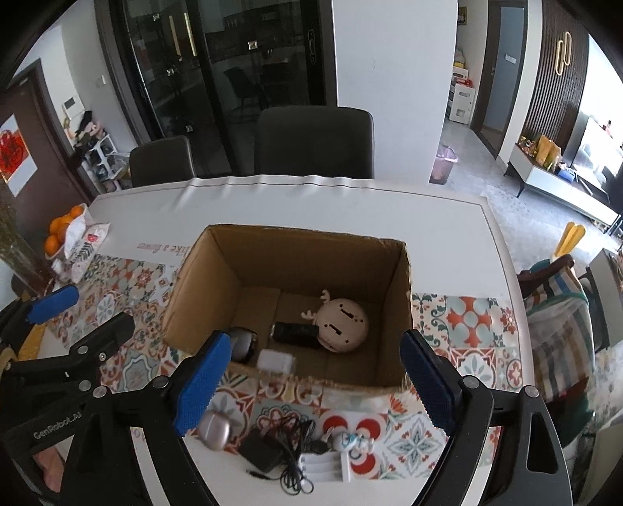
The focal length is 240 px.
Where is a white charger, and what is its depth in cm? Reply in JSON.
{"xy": [274, 359], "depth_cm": 27.7}
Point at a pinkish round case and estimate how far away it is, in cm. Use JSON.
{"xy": [214, 428], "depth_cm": 24.2}
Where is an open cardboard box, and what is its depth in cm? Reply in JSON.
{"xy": [311, 241], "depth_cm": 25.3}
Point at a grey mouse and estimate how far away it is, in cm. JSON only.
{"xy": [243, 344], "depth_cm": 29.6}
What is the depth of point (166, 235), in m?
0.49
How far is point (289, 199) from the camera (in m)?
0.51
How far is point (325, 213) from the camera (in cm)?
47.7
